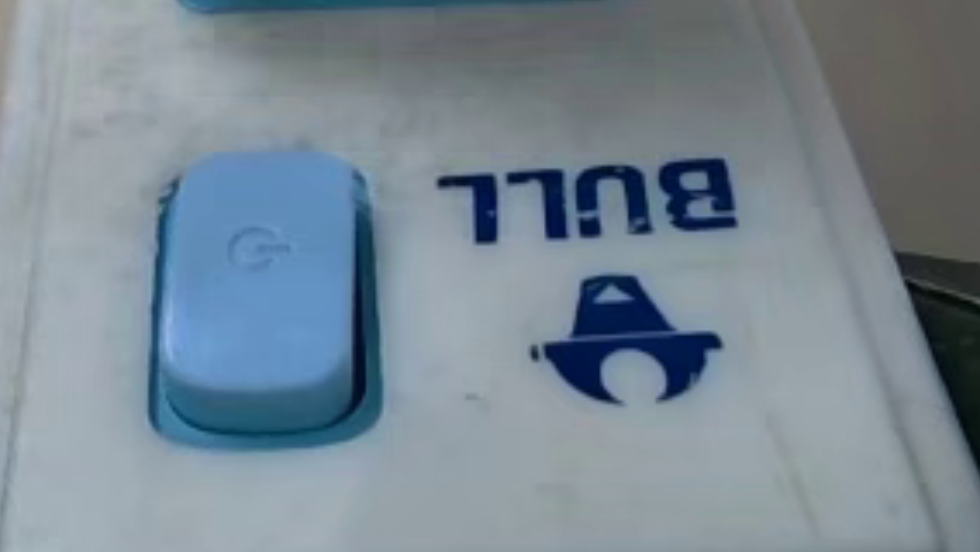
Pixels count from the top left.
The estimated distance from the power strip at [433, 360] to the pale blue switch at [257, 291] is 0.01 m.
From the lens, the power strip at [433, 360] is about 0.07 m away.
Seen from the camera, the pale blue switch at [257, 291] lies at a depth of 0.07 m.
